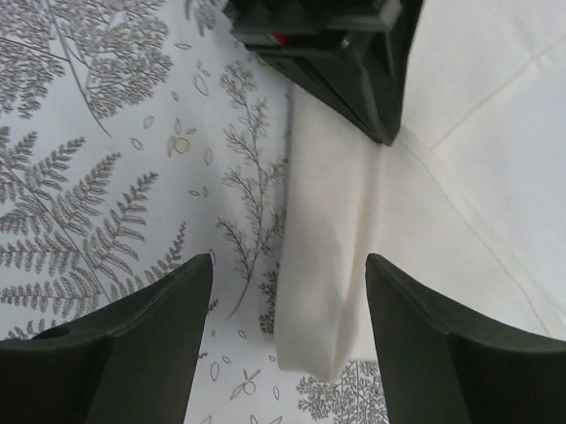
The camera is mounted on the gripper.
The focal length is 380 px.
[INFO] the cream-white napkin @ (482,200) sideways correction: 11.4 cm right
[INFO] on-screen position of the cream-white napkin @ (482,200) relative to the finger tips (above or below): above
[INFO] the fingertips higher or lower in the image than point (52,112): lower
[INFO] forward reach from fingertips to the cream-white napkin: 7.0 cm
